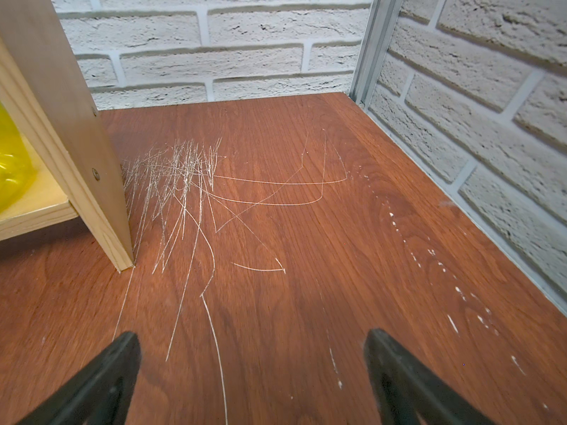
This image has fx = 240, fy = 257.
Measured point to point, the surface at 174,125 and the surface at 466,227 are 37 cm apart.
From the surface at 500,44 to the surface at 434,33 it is 9 cm.
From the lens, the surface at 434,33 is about 33 cm away.
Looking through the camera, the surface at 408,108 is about 39 cm away.
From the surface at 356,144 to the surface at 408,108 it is 13 cm.
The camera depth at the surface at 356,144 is 33 cm.
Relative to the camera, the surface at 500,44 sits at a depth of 27 cm.
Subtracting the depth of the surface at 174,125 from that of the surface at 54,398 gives -28 cm.
